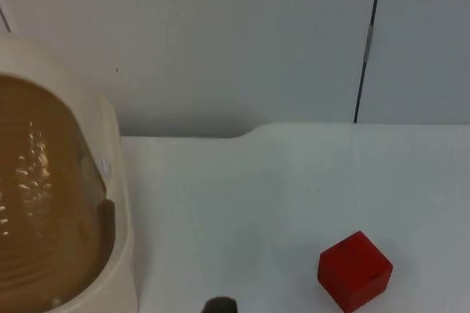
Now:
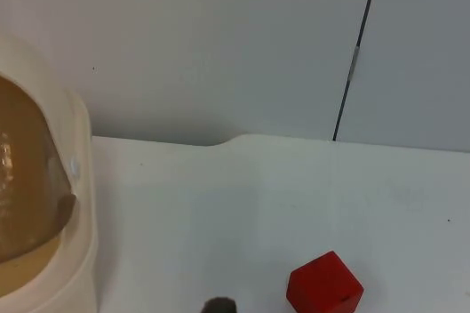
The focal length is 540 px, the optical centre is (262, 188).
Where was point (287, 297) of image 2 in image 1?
[318, 278]
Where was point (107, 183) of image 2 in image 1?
[137, 180]
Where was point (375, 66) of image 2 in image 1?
[390, 45]
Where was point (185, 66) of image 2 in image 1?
[203, 61]
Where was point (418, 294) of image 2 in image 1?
[447, 268]
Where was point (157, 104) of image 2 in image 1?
[179, 100]
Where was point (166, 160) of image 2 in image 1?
[192, 154]
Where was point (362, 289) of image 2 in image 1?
[391, 266]
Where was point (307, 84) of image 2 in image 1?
[324, 69]
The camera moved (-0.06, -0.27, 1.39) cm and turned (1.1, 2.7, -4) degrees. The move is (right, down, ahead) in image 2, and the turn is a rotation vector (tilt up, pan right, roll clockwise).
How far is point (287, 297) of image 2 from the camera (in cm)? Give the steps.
Same point in image 1: (318, 278)
Lens distortion: small
Corrected for the turn = (318, 278) rotated by (-1.1, -2.7, 4) degrees = (286, 291)
Parallax in y = 291 - 297 = -6 px, too small to triangulate
Depth ~ 54.5 cm
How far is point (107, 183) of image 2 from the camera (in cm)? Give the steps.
Same point in image 1: (137, 180)
Lens distortion: small
Corrected for the turn = (137, 180) rotated by (-1.1, -2.7, 4) degrees = (110, 181)
Parallax in x = 110 - 107 = 3 px, too small to triangulate
Depth ~ 63.6 cm
